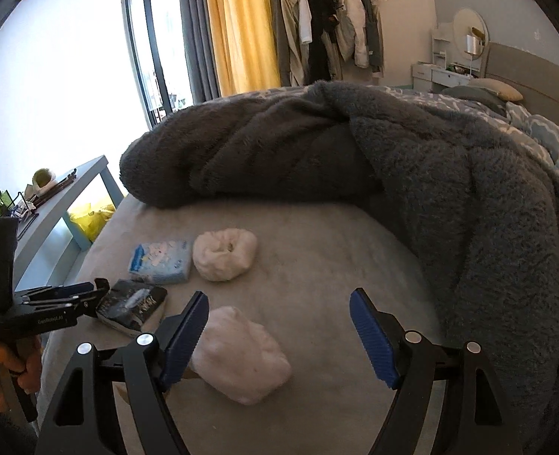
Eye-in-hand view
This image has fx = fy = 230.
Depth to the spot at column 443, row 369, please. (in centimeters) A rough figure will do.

5

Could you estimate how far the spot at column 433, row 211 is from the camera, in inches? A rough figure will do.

6

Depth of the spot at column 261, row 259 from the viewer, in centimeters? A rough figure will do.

24

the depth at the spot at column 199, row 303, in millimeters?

99

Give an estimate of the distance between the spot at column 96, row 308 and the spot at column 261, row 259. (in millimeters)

189

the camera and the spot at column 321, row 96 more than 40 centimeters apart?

no

